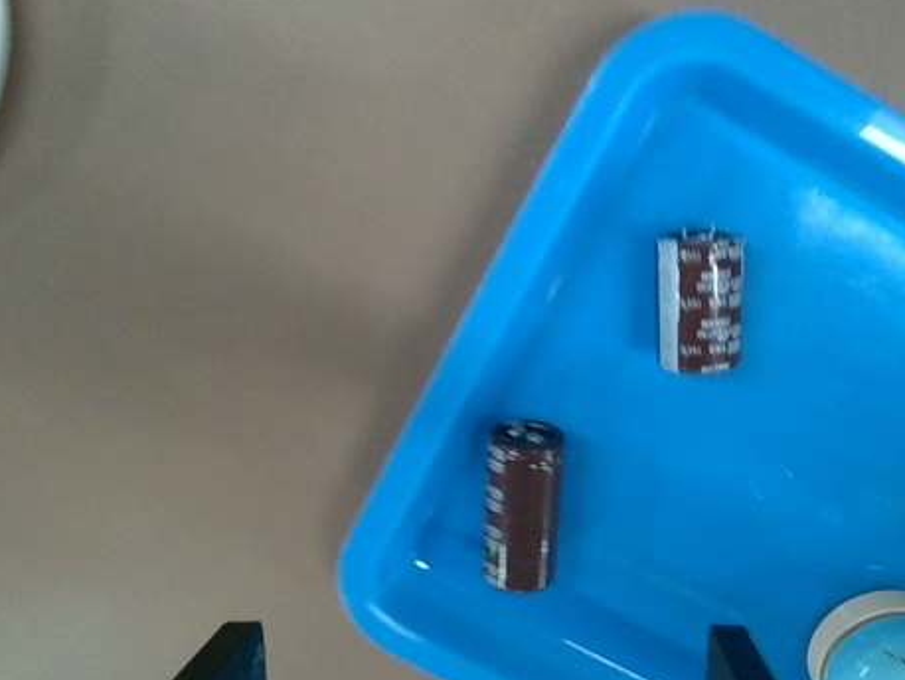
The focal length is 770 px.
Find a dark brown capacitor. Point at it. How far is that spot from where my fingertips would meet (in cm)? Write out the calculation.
Where the fingertips would meet: at (485, 667), depth ≈ 16.4 cm
Dark brown capacitor: at (524, 449), depth ≈ 27.7 cm
Ahead = object depth − fingertip depth = 27.7 − 16.4 = 11.3 cm
Right of the fingertips ≈ 0.7 cm
Down from the fingertips ≈ -3.6 cm
Total distance = √(ahead² + right² + down²) = √(11.3² + 0.7² + (-3.6)²) = 11.9 cm
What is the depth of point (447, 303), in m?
0.295
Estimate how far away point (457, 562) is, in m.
0.326
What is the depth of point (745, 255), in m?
0.280
